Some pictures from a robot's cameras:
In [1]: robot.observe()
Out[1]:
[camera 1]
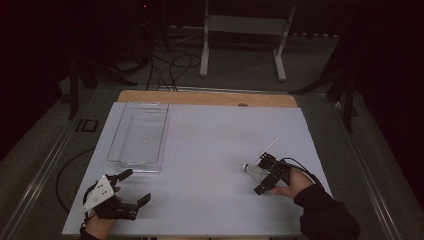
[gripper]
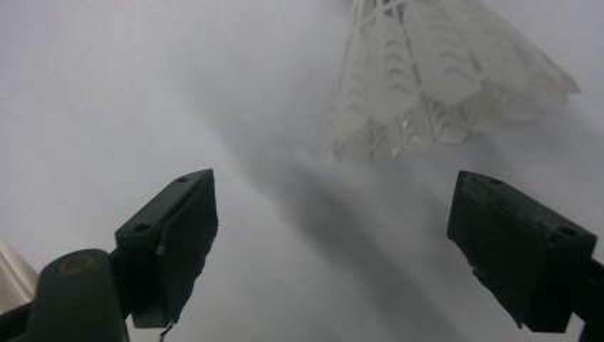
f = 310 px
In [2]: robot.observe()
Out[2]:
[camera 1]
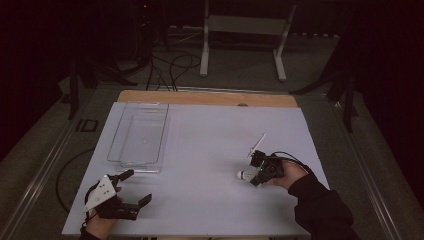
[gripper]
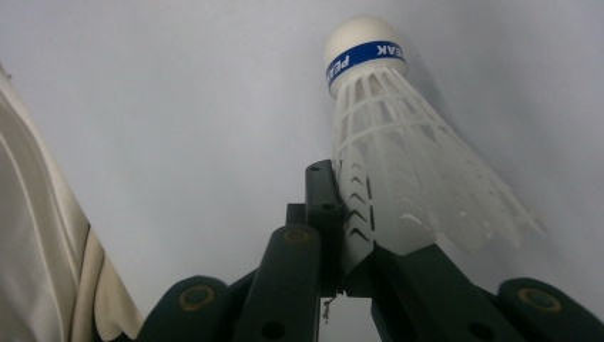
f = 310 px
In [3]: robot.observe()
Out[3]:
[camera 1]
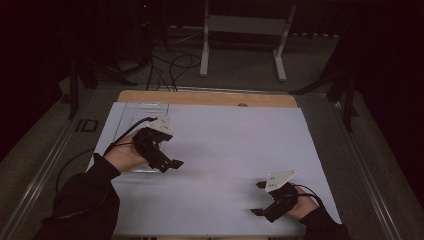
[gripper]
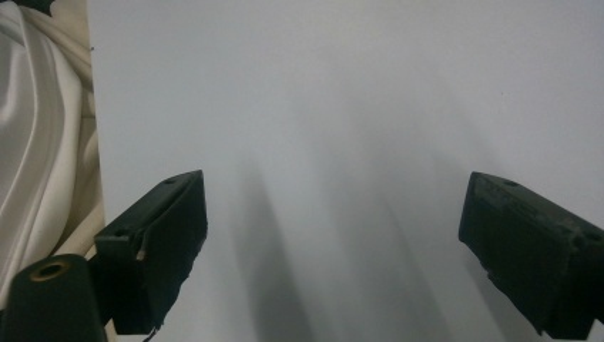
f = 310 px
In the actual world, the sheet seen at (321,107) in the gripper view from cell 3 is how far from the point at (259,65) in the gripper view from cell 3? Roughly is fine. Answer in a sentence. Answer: I get 0.04 meters.
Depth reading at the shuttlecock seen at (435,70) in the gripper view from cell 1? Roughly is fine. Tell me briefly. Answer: Roughly 0.07 meters.
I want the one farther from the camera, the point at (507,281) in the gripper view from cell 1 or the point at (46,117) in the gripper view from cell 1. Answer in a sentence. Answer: The point at (46,117) in the gripper view from cell 1 is deeper.
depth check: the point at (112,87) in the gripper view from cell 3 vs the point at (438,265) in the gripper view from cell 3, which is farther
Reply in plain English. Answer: Probably the point at (112,87) in the gripper view from cell 3.
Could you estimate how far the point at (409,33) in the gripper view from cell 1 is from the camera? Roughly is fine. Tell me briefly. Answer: Looks like 0.08 meters.
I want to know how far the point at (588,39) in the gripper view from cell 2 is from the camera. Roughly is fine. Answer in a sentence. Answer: I'd say 0.12 meters.
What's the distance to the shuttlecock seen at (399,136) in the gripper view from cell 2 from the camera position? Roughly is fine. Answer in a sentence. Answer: It's 0.07 meters away.
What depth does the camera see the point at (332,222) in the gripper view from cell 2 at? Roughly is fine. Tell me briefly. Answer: Depth: 0.07 meters.
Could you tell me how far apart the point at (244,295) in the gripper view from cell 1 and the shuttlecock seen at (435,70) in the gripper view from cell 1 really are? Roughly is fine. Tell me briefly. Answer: Roughly 0.12 meters in a straight line.
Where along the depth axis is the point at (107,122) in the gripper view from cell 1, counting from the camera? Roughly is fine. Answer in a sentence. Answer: I'd say 0.13 meters.
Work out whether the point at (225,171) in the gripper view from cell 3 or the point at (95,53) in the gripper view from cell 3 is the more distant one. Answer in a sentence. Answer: I think the point at (95,53) in the gripper view from cell 3.
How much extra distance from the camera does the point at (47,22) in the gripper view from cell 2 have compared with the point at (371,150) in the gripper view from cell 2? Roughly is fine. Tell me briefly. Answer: 0.10 meters.
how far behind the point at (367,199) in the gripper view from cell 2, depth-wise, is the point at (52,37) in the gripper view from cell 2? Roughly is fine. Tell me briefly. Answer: Roughly 0.10 meters farther from the camera.
